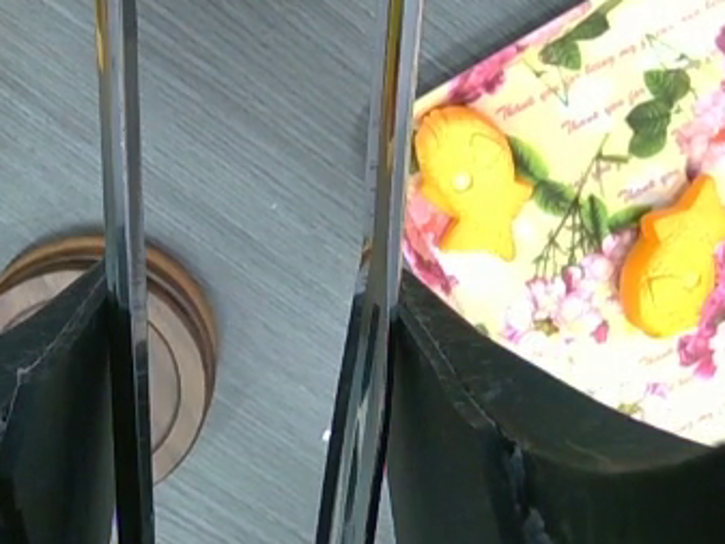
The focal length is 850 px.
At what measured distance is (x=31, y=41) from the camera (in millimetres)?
287

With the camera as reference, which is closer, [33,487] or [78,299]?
[33,487]

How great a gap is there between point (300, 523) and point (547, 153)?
178 mm

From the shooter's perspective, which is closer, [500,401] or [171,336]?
[500,401]

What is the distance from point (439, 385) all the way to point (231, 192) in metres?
0.230

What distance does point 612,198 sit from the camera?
1.107ft

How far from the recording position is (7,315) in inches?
11.06

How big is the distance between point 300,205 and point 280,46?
0.060m

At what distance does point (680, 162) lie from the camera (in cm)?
33.8

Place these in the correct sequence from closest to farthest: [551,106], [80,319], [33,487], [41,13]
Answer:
[33,487] → [80,319] → [41,13] → [551,106]

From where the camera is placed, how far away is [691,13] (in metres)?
0.325

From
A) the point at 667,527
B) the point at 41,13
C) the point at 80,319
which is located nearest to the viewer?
the point at 667,527

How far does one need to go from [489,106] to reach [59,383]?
253mm

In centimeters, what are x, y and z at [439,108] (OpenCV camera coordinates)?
(2.8, -6.0, 31.1)

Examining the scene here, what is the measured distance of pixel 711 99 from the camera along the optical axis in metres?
0.334

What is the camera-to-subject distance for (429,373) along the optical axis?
102mm

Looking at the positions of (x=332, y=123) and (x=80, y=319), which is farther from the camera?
(x=332, y=123)

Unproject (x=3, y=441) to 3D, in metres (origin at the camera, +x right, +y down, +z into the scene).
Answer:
(-0.032, 0.015, 0.074)

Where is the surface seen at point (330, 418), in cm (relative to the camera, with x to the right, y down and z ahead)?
(-1.4, 5.8, 34.5)

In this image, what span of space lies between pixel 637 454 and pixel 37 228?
276 mm

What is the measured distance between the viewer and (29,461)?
0.267ft

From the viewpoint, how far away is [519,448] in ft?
0.235

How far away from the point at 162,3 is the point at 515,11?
0.432ft
